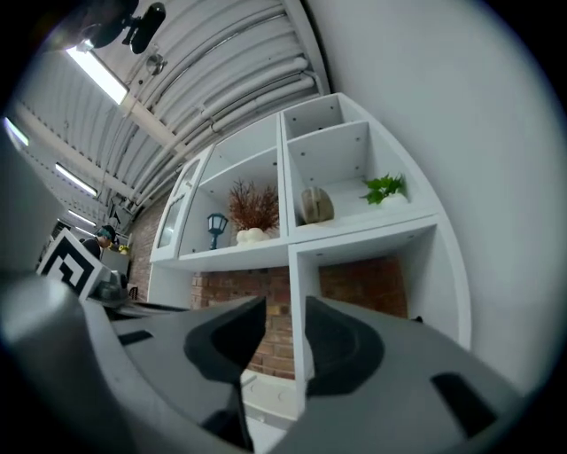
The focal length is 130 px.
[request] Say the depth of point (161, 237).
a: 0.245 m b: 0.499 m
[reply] b
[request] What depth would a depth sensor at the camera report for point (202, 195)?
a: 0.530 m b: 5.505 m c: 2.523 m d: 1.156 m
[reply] a
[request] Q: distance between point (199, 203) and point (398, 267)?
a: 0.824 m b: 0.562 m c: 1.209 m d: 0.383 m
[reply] a
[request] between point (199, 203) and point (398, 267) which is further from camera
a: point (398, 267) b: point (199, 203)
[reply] b
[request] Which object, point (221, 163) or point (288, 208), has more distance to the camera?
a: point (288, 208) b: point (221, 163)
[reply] b
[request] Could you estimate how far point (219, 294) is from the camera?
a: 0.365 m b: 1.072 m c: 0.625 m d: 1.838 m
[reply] c
